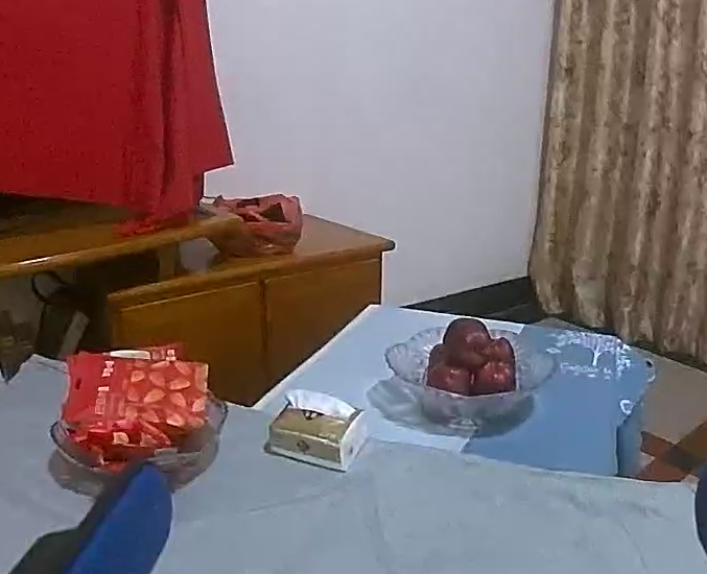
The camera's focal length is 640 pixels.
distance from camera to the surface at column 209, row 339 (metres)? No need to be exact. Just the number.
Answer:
1.6
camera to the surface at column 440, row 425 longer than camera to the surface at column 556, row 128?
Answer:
No
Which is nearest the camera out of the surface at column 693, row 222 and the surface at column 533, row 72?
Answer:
surface at column 693, row 222
